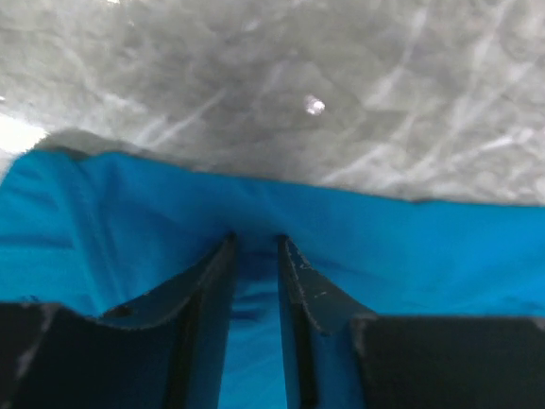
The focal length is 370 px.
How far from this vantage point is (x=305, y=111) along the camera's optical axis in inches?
5.42

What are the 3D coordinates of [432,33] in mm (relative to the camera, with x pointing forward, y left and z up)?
(137, -60, 64)

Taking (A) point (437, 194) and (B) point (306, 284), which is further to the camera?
(A) point (437, 194)

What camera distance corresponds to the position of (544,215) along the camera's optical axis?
188 mm

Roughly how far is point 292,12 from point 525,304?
0.624ft

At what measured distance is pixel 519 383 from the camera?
0.03 m

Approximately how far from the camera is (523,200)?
18.5cm

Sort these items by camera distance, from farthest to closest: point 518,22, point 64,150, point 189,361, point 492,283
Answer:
point 492,283 → point 518,22 → point 64,150 → point 189,361

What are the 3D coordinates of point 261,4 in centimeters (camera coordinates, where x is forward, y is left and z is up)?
(11.9, 0.4, 6.5)

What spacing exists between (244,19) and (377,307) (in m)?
0.14

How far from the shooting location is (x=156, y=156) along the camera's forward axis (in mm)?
130

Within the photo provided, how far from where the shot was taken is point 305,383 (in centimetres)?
5.9

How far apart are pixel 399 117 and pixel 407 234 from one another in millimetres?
52

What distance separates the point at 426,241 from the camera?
0.552 feet

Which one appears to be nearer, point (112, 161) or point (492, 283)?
point (112, 161)

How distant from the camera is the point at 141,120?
0.408ft

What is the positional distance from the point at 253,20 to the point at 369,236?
98 millimetres

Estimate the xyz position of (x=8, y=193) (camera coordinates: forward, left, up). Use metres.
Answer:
(0.120, 0.087, 0.004)

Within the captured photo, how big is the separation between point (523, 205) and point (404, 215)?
73 mm

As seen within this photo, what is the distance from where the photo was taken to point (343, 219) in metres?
0.16

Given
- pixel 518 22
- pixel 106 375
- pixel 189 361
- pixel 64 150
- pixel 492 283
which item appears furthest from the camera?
pixel 492 283
